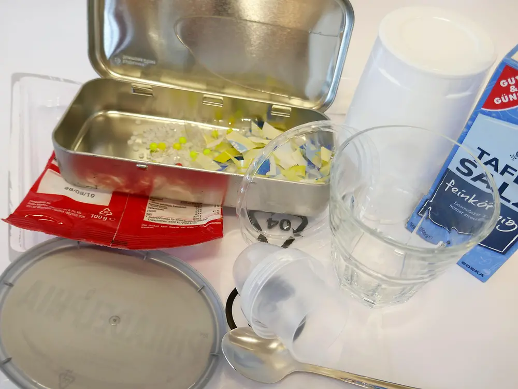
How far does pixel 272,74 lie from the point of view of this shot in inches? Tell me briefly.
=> Somewhere near 15.3 inches.
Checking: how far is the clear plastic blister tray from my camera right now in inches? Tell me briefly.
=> 14.6 inches or so.
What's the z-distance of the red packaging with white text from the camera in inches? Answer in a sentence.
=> The camera is 13.1 inches from the red packaging with white text.
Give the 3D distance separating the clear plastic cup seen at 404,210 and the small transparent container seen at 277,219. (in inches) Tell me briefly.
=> 2.7 inches
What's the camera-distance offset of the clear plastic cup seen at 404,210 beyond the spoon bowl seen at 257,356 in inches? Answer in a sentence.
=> My estimate is 2.2 inches.
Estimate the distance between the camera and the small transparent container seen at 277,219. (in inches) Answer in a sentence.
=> The camera is 13.9 inches from the small transparent container seen at 277,219.
